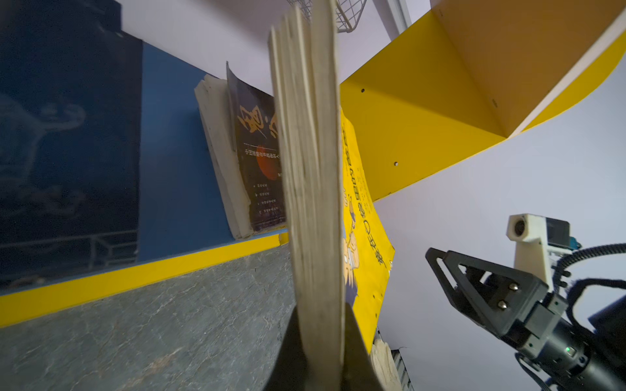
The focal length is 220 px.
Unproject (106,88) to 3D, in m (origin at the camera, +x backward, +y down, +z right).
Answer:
(-0.110, -0.049, -0.106)

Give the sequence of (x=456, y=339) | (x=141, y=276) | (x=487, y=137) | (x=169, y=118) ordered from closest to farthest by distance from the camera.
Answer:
(x=169, y=118) < (x=141, y=276) < (x=487, y=137) < (x=456, y=339)

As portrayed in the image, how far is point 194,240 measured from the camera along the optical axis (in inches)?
7.12

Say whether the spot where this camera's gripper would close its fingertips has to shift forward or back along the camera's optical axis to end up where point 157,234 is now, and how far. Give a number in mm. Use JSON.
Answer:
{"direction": "forward", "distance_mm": 68}

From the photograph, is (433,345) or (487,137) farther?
(433,345)

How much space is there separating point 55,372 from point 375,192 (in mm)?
384

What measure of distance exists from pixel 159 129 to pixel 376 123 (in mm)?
283

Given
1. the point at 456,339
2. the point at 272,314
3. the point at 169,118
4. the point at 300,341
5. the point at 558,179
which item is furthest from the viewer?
the point at 456,339

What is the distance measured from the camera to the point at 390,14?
18.36 inches

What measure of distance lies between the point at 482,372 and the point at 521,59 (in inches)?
29.03

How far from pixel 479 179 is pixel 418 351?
48.9cm

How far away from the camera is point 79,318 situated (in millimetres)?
209

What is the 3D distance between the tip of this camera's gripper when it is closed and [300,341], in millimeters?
35

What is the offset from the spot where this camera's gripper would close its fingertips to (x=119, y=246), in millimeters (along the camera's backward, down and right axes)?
(-9, -27, -91)

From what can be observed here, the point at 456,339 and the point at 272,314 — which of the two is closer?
the point at 272,314

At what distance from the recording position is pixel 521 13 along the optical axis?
5.43 inches

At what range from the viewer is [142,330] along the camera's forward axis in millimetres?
240

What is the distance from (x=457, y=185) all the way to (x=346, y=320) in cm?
61.8

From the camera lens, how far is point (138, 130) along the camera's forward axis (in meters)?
0.122

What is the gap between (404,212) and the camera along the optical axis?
0.633 metres

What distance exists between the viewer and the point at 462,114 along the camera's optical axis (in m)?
0.283

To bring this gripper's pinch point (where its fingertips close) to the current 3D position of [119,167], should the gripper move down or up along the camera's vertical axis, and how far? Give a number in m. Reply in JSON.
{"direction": "up", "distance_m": 0.062}

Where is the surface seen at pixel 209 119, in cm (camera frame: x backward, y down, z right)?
(-21.0, -6.5, -10.2)

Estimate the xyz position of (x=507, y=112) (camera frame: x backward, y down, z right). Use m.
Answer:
(-0.225, -0.076, 0.196)

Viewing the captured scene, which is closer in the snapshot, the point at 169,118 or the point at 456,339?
the point at 169,118

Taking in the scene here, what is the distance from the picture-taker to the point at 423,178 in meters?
0.313

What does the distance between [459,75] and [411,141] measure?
94 millimetres
